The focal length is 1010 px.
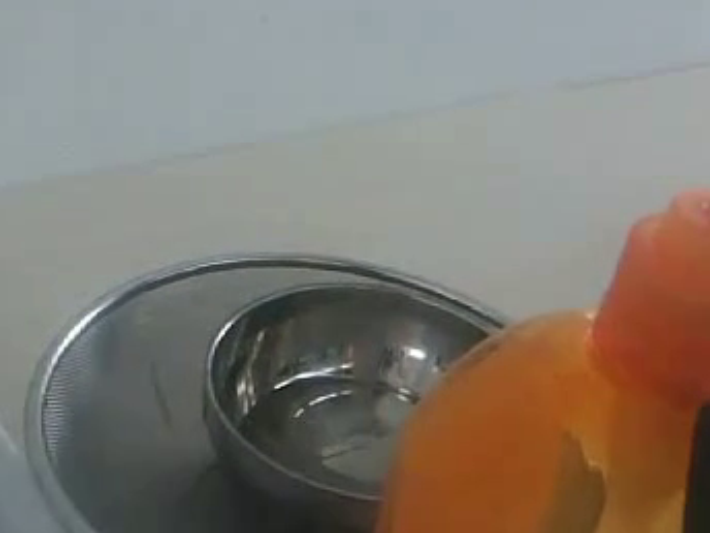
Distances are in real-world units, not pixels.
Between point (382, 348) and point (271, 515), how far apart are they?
11.2 centimetres

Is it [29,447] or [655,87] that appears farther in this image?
[655,87]

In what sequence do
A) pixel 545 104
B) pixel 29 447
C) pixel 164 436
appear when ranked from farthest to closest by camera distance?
pixel 545 104 > pixel 164 436 > pixel 29 447

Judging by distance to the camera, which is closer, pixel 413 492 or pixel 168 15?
pixel 413 492

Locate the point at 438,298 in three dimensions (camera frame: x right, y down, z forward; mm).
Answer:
(40, 15, 488)

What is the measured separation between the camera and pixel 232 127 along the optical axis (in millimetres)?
739

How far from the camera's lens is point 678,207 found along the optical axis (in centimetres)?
18.4

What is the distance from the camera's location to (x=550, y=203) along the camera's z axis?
2.499 ft

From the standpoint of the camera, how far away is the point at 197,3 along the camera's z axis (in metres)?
0.661

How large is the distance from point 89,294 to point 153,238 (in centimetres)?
7.6

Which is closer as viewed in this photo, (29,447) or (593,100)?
(29,447)

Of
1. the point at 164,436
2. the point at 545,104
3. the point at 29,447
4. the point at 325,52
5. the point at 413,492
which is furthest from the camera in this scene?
the point at 545,104

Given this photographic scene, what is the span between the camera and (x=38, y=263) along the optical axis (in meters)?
0.600

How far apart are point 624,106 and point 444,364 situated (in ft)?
1.907

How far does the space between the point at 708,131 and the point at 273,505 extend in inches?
27.51

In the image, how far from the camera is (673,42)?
1.035 metres

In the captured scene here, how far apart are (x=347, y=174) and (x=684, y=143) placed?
334 mm

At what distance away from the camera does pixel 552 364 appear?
198 mm

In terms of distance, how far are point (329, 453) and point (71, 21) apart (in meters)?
0.334

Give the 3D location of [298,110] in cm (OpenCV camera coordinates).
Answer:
(-4.3, -11.9, 77.0)

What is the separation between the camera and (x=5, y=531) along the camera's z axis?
41.6 cm

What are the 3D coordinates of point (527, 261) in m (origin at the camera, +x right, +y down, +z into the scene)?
(0.115, -0.004, 0.677)

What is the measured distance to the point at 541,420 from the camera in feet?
0.629
